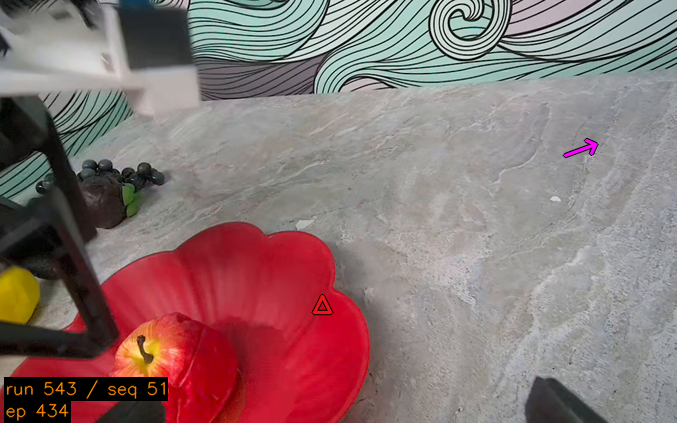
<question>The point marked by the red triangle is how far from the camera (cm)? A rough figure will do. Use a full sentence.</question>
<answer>Looking through the camera, the point marked by the red triangle is about 27 cm away.</answer>
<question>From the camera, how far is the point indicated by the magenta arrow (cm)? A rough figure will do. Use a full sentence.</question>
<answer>By my estimate, the point indicated by the magenta arrow is 38 cm from the camera.</answer>
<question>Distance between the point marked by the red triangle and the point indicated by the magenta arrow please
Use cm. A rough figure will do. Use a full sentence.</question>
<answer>The real-world distance between the point marked by the red triangle and the point indicated by the magenta arrow is approximately 33 cm.</answer>
